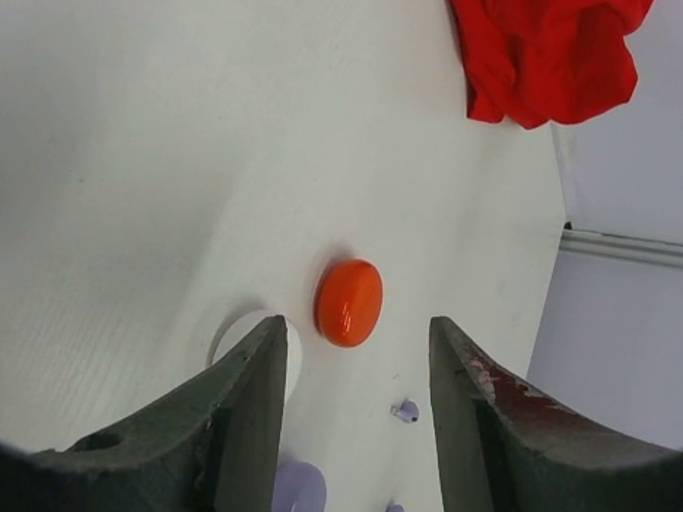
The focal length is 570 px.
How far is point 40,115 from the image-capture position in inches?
6.35

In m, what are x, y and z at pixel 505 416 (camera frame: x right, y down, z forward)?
(0.024, 0.024, 0.084)

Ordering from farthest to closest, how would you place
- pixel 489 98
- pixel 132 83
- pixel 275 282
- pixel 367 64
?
pixel 489 98, pixel 367 64, pixel 275 282, pixel 132 83

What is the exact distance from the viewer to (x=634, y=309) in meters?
0.89

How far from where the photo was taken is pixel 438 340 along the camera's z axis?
12.7 centimetres

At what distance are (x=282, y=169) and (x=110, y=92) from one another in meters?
0.09

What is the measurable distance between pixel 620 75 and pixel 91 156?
40.1 cm

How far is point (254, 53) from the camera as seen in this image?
231mm

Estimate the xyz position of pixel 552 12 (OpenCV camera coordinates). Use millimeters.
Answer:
(142, -165, 375)

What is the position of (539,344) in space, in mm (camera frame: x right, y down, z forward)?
(326, 147, 926)

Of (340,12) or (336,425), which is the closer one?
(340,12)

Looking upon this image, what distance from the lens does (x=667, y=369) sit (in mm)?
833

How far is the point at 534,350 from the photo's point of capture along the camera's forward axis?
925mm

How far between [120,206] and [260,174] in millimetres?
72

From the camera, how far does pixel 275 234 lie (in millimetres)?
263

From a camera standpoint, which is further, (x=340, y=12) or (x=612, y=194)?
(x=612, y=194)

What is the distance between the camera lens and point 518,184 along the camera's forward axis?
631 millimetres

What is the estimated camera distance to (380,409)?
1.311ft

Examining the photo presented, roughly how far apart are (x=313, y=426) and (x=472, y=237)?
26.3 centimetres

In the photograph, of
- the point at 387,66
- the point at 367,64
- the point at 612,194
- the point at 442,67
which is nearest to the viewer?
the point at 367,64

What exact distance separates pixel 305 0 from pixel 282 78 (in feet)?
0.12

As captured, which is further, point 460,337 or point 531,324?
point 531,324

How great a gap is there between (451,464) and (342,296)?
19.0cm
